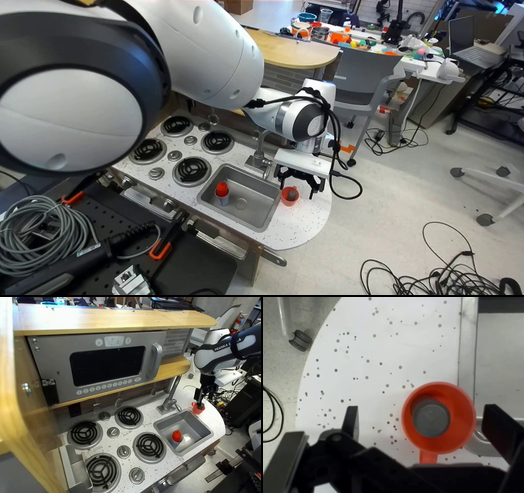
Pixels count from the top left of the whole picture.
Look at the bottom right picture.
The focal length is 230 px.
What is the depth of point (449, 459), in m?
0.23
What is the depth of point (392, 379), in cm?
22.9
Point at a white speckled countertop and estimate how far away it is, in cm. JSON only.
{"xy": [357, 355], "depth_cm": 23.1}
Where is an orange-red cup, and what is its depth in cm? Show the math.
Location: (463, 421)
Opposite edges: (405, 435), (472, 402)
Size in pixels = sqrt((472 - 405)^2 + (435 - 402)^2) = 75 px
Physical size ≈ 5.8 cm
Depth = focal length * physical size / size in pixels = 230 * 5.8 / 75 = 17.8 cm
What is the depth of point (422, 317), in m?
0.22
